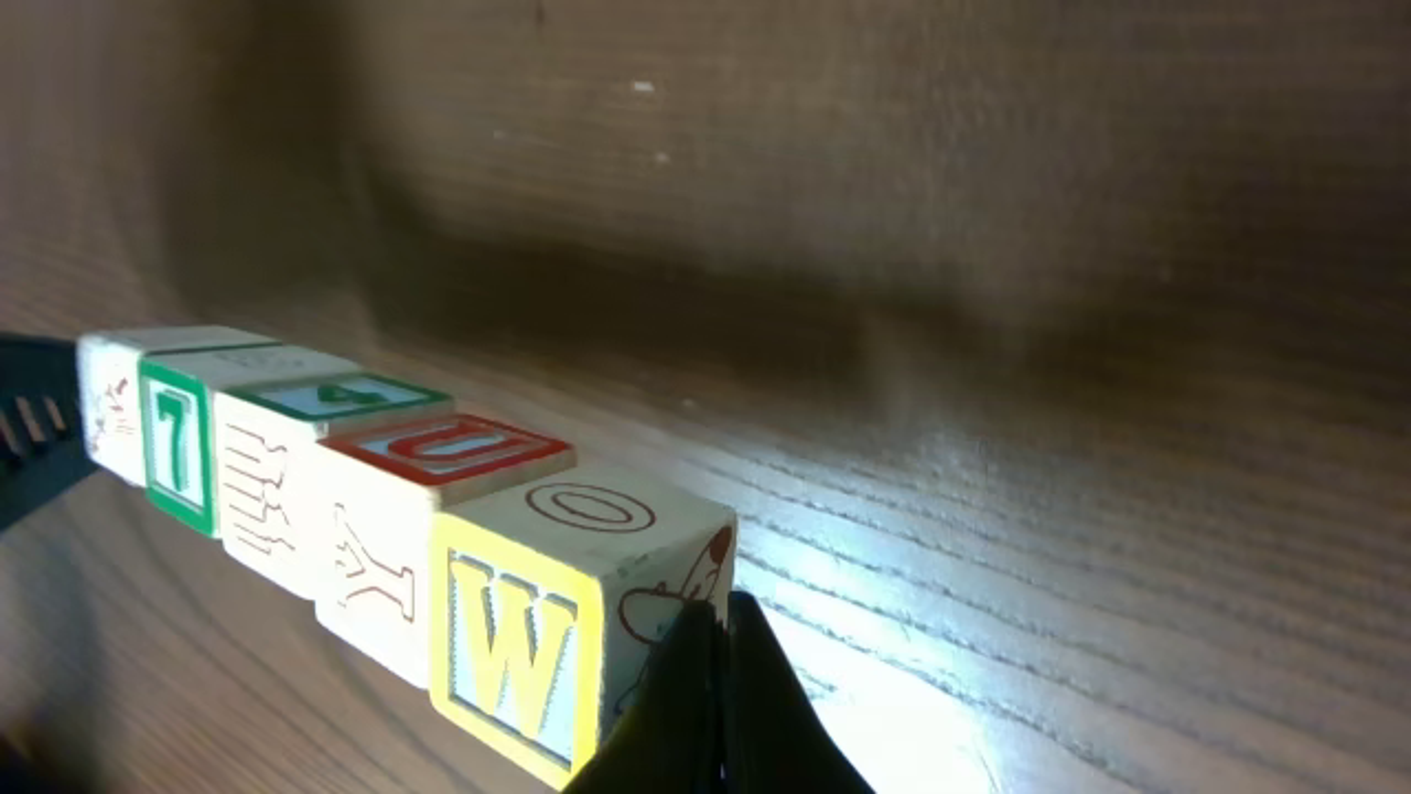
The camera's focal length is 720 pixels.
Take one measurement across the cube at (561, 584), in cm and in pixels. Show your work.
True size ≈ 4.3 cm
Edge pixels: (443, 712), (659, 481)
Size in pixels = √((659 − 443)² + (712 − 481)²) = 316 px
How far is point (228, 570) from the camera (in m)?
0.257
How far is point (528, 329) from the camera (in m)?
0.188
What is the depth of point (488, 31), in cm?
18.8
